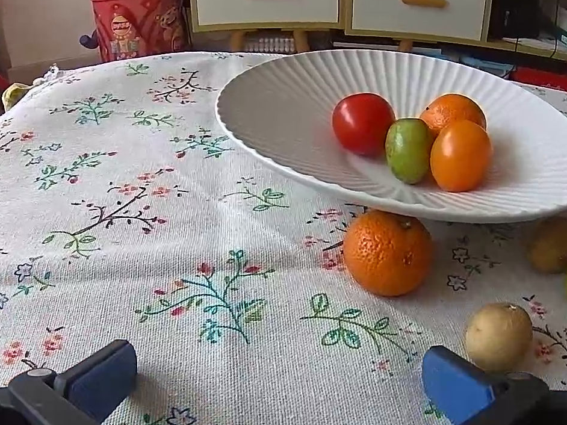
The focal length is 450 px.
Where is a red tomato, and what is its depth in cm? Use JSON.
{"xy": [364, 118], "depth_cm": 23.6}
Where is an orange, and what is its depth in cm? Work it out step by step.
Position in the image: (387, 251)
Opposite edges: (343, 245), (430, 263)
Span in the image = √((430 - 343)² + (263 - 245)²) = 89 px
True span ≈ 3.5 cm
Depth = focal length × true span / span in the image = 450 × 3.5 / 89 = 17.7 cm
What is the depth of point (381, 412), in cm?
13.7
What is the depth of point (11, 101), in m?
0.359
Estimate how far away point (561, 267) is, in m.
0.177
